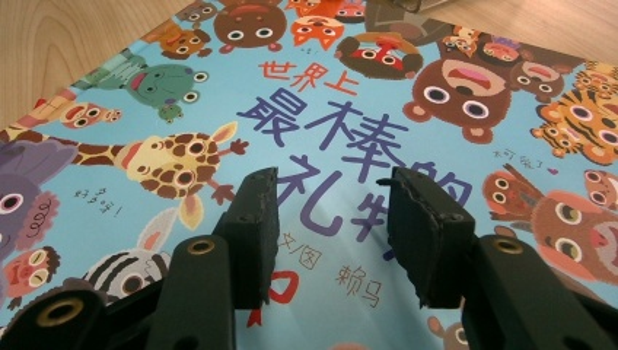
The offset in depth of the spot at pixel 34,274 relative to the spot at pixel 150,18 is -124 millimetres.
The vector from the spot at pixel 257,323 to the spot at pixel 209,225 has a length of 37 millimetres.
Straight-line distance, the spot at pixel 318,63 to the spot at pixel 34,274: 143 millimetres.
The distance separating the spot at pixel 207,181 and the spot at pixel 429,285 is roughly 86 millimetres.
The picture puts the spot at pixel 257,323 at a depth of 93 millimetres.
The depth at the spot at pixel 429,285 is 68 millimetres.
